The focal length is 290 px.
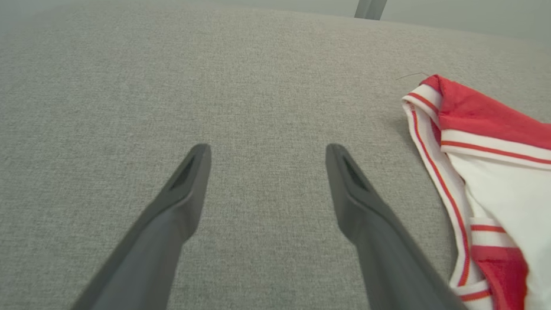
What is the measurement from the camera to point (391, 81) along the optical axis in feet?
0.953

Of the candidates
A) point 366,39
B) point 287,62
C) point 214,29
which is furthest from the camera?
point 366,39

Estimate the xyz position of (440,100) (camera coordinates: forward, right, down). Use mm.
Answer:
(222, 125, -42)

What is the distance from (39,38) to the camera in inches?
11.42

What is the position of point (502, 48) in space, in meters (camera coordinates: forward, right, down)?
(0.414, 0.330, -0.154)

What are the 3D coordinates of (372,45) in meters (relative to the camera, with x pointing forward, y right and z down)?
(0.349, 0.118, -0.134)

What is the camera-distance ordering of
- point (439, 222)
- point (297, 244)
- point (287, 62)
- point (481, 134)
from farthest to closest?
point (287, 62) > point (481, 134) > point (439, 222) > point (297, 244)

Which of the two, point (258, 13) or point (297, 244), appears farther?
point (258, 13)

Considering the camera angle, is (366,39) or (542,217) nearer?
(542,217)

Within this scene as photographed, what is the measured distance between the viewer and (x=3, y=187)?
0.164 meters

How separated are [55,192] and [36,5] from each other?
29.82 inches

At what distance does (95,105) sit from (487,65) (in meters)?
0.433

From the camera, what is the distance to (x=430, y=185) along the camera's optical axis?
0.211 metres

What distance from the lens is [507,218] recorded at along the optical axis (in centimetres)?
18.0

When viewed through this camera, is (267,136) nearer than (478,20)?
Yes

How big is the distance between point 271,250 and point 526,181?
0.182m

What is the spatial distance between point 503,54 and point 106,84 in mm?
492

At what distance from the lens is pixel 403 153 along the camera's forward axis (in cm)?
22.6

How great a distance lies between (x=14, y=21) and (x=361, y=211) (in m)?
0.963

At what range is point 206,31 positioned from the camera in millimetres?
324

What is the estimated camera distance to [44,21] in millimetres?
326

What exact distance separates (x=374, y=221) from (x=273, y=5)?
0.733m

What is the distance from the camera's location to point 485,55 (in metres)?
0.379
